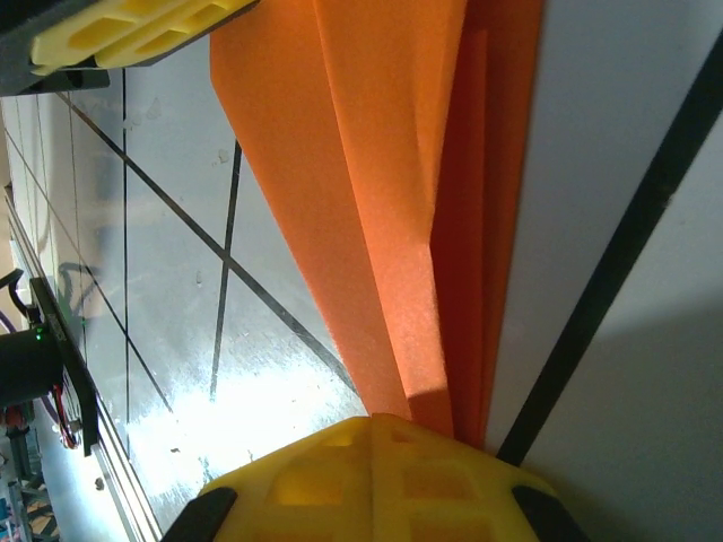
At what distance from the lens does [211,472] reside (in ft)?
0.596

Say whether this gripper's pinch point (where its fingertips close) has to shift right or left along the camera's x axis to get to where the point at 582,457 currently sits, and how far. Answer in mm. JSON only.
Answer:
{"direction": "right", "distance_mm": 31}

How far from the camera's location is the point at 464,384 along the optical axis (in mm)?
77

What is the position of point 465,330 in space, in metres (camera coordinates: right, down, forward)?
(0.018, 0.009, 0.075)

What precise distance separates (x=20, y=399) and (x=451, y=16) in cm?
46.0

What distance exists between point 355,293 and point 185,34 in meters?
0.063

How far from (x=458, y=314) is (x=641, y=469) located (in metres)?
0.033

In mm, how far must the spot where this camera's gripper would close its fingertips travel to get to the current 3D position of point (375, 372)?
14

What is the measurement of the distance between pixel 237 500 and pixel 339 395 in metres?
0.049

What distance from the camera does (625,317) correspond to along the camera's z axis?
0.192 feet

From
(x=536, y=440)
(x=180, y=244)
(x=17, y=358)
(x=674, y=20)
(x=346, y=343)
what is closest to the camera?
(x=674, y=20)

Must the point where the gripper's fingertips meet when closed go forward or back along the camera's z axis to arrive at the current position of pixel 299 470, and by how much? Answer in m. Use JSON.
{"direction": "back", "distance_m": 0.022}

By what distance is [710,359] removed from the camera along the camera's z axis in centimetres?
5.2

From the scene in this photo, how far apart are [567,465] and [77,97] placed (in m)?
0.288

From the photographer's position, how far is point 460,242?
0.073 metres

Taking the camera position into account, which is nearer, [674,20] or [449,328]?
[674,20]

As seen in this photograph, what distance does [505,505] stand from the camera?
0.059 metres

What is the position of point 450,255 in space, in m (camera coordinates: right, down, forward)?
(0.015, -0.003, 0.075)

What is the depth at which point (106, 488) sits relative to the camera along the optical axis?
14.02 inches

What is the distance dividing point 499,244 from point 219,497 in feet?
0.181

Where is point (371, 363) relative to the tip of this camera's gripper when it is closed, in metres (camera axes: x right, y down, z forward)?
(0.000, -0.016, 0.002)

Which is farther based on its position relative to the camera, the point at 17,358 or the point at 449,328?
the point at 17,358

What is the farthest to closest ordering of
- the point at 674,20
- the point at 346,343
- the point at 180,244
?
the point at 180,244
the point at 346,343
the point at 674,20

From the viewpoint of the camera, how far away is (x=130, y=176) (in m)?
0.199

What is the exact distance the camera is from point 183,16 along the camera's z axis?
77mm

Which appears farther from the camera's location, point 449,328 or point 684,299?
point 449,328

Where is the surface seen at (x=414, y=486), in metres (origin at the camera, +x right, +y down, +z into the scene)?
(0.008, 0.033, 0.070)
